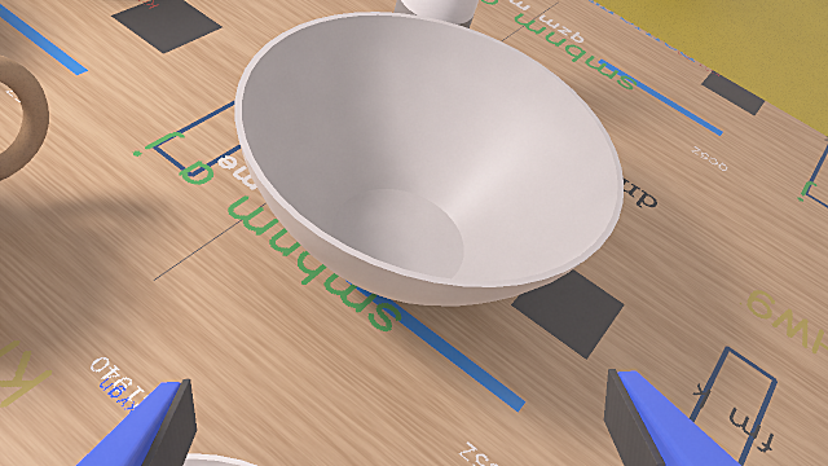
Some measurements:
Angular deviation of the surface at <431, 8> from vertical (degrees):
0
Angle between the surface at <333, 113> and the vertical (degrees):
36
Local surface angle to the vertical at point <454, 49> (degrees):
21
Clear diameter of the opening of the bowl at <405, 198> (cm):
17
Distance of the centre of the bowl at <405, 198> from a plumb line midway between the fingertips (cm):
17
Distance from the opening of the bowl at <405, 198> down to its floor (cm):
7
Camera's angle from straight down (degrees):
44
